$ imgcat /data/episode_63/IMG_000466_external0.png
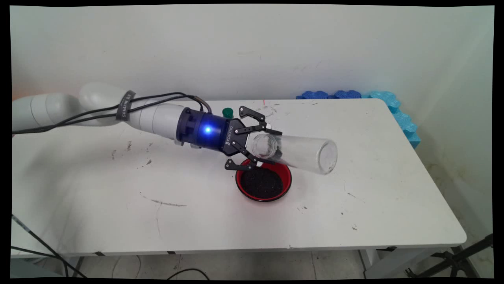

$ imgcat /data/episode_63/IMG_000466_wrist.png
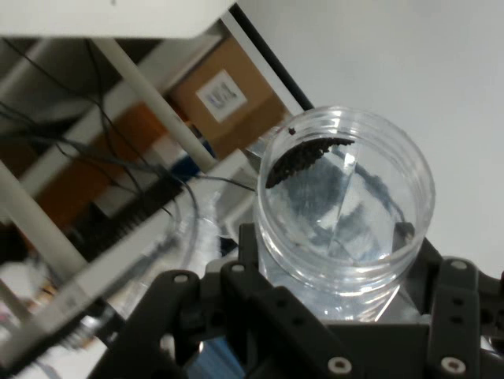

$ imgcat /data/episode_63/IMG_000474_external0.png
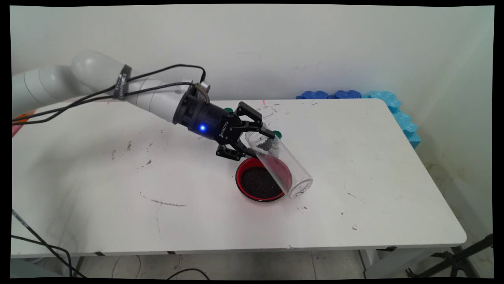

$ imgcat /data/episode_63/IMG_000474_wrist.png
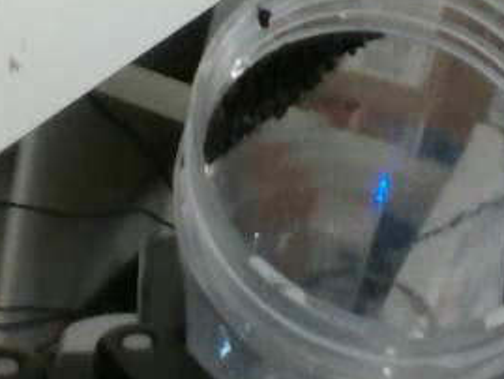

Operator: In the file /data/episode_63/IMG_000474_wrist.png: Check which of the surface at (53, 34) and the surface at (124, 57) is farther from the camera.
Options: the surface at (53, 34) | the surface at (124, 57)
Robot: the surface at (124, 57)
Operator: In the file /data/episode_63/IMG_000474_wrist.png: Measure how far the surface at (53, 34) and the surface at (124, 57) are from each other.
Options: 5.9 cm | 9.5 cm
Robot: 9.5 cm
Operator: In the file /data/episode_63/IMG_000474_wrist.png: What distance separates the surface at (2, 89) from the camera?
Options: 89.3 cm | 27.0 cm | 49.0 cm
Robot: 49.0 cm
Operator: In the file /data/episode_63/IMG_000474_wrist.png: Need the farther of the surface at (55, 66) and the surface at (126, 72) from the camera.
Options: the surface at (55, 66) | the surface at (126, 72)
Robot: the surface at (126, 72)
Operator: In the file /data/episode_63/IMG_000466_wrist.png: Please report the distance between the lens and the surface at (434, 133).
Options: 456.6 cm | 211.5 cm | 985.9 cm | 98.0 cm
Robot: 98.0 cm
